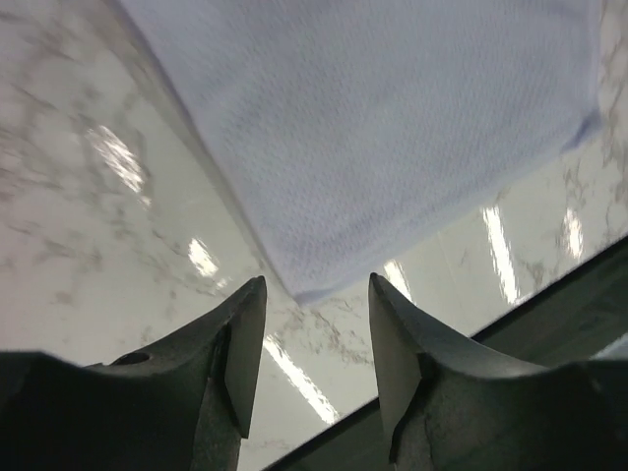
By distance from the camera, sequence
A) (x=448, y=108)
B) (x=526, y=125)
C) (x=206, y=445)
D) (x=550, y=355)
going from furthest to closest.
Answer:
(x=550, y=355), (x=526, y=125), (x=448, y=108), (x=206, y=445)

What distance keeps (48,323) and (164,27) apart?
164 mm

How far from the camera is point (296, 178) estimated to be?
0.22 metres

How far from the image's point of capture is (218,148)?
19.9cm

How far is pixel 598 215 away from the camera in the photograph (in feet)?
1.01

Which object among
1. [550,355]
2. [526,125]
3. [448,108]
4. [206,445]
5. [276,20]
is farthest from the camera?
[550,355]

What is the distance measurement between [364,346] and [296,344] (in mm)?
54

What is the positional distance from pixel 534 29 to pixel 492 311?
207 millimetres

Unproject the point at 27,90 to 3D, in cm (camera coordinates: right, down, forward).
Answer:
(-12.3, -6.2, 16.6)

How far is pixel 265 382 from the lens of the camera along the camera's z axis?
0.889 ft

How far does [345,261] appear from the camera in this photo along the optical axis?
0.823ft

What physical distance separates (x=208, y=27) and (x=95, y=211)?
10.5 cm

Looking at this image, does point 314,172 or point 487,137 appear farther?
point 487,137

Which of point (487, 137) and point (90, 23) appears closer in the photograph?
point (90, 23)

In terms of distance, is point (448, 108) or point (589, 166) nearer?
point (448, 108)

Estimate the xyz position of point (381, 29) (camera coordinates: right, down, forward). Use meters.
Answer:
(0.035, -0.108, 0.200)

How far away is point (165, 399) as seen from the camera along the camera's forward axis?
54 mm

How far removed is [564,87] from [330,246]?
0.610ft

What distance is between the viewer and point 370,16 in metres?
0.20

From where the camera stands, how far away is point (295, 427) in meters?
0.30

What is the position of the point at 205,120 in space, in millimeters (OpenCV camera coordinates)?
(-54, -57, 192)

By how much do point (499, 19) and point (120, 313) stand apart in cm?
27.3

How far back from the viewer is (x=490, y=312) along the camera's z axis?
1.033ft
